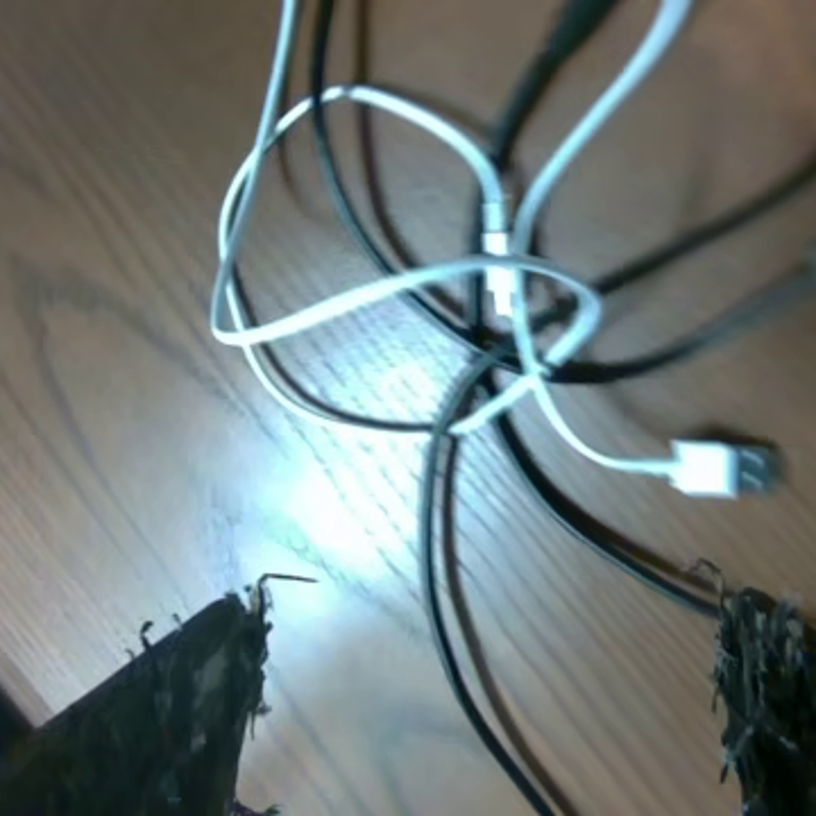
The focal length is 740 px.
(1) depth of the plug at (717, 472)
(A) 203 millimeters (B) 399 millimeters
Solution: A
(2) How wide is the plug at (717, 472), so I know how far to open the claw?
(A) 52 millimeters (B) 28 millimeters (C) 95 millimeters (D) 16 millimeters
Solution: D
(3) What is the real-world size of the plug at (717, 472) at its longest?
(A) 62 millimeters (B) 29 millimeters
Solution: B
